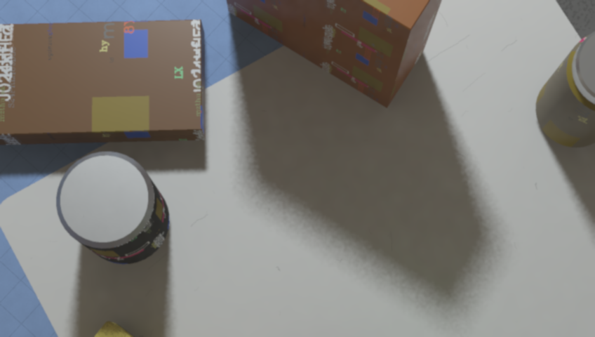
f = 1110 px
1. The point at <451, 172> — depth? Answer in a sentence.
Relative to the camera, the point at <451, 172> sits at a depth of 37.3 in.
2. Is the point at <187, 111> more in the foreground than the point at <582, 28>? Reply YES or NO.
YES.
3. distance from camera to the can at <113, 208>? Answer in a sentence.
The can at <113, 208> has a depth from the camera of 32.7 in.
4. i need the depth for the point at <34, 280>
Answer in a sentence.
The depth of the point at <34, 280> is 36.6 in.
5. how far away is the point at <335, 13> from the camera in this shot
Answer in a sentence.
Looking through the camera, the point at <335, 13> is about 32.1 in away.
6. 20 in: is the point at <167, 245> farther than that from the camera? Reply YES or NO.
YES.
